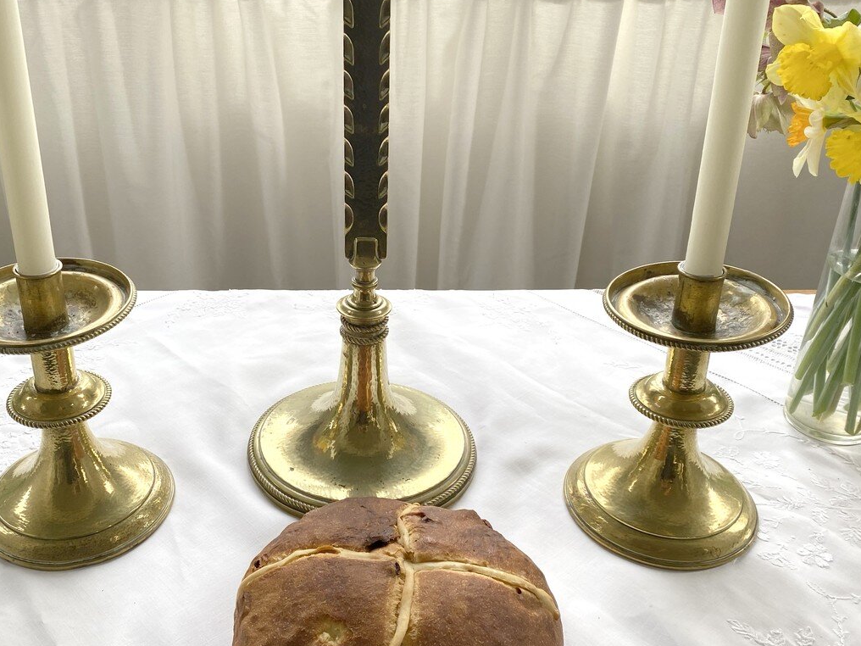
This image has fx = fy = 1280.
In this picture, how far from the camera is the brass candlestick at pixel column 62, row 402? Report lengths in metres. About 0.939 metres
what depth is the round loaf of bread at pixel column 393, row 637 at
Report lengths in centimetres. About 79.0 centimetres
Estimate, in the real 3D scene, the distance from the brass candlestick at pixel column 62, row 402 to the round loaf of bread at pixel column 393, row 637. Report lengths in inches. About 12.4 inches
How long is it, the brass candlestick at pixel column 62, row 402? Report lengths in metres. About 0.216 metres
